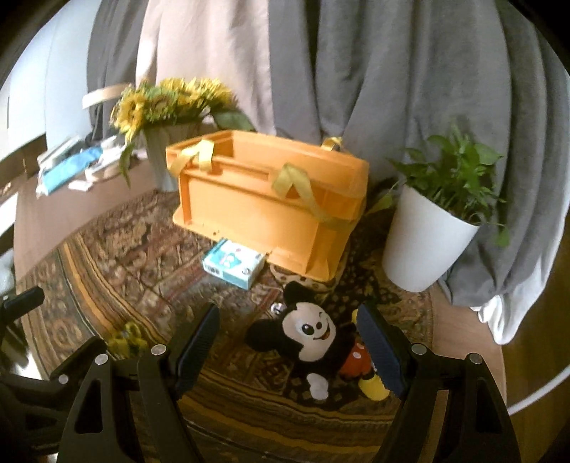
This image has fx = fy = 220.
(1) Length of the straight line joining pixel column 152, row 89 and the mouse doll @ column 314, row 342 (metres)?
Solution: ~0.492 meters
(2) How far away does the orange box @ column 264, row 199 sit from the point where this was shot (metres)?
Solution: ~0.269 meters
(3) What distance separates the mouse doll @ column 314, row 342 from the camera (metres)?
Solution: ~0.190 meters
(4) how far behind pixel column 267, row 175, depth-wise, is pixel column 325, row 79 (metres)?
Solution: ~0.091 meters
(5) What is the depth value of pixel column 154, row 217 (metres)?
Solution: ~0.371 meters
(6) How far is pixel column 152, row 89 from where the picture was taken (metres)?
Solution: ~0.281 meters
